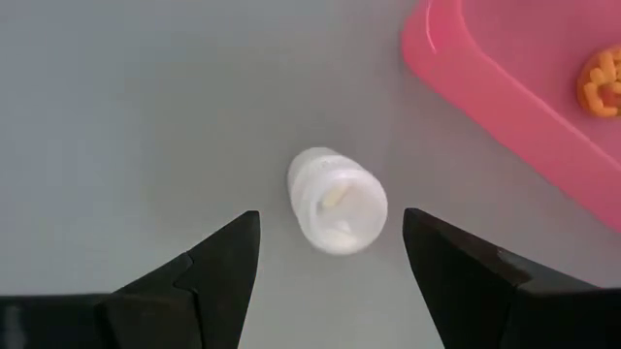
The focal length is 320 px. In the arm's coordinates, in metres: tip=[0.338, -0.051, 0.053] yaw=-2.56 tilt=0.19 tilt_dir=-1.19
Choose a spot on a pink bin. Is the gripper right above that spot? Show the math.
Pink bin: at (505, 87)
Going straight down, the gripper lands at: (326, 190)
Error right in the picture ≈ 0.080 m
Error up in the picture ≈ 0.050 m
Picture right, in the arm's axes = (cos(yaw), sin(yaw)) = (cos(-2.56), sin(-2.56)) = (-0.836, -0.549)
Picture up, in the arm's axes = (-sin(yaw), cos(yaw)) = (0.549, -0.836)
Move = error right × picture right + error up × picture up = 0.080 × (-0.836, -0.549) + 0.050 × (0.549, -0.836) = (-0.039, -0.086) m
Goal = tip + move = (0.338, -0.051) + (-0.039, -0.086) = (0.299, -0.137) m
Distance to move = √((-0.039)² + (-0.086)²) = 0.094 m
Lined up (within 0.02 m)? 0.094 ≥ 0.02, so no
